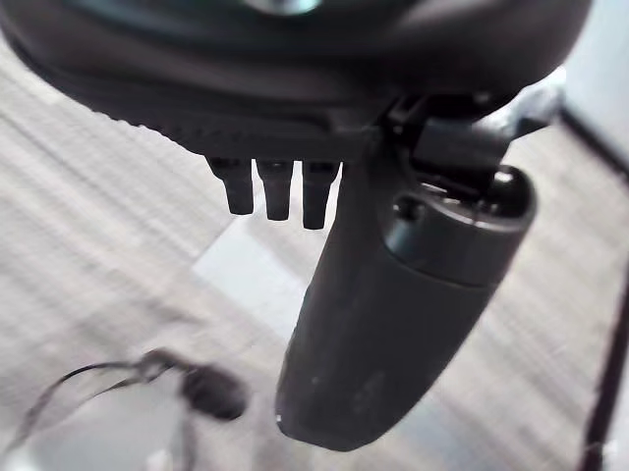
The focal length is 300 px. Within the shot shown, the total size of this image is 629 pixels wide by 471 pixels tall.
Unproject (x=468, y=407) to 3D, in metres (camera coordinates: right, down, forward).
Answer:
(0.357, 0.385, 0.689)

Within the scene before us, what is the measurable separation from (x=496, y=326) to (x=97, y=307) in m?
0.889

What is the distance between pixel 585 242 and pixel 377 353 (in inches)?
47.76

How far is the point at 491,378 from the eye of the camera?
0.723 meters

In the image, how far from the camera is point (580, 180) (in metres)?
1.001

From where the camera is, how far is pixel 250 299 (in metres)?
0.597

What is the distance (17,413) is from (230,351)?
1.087 feet

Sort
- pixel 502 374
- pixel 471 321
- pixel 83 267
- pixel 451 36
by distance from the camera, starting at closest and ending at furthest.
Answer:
1. pixel 451 36
2. pixel 471 321
3. pixel 83 267
4. pixel 502 374

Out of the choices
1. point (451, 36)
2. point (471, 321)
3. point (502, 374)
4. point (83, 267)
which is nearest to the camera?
point (451, 36)

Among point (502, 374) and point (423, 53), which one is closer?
point (423, 53)

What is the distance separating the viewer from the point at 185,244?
1.897 feet

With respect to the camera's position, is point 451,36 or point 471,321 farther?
point 471,321

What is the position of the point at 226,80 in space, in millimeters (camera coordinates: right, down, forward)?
(-14, -26, 47)

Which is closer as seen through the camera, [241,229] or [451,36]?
[451,36]

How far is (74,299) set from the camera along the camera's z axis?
504 millimetres

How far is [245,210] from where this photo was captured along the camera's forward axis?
14.8 centimetres

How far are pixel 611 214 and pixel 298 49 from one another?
56.04 inches

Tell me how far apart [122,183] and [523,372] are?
1.028m

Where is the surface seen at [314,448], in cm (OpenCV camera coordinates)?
(-0.4, 39.9, 57.0)

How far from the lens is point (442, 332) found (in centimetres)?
6.6

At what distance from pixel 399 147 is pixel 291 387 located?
0.289ft

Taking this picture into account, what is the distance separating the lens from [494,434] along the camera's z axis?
69.4 cm

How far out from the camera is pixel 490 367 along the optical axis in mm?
729
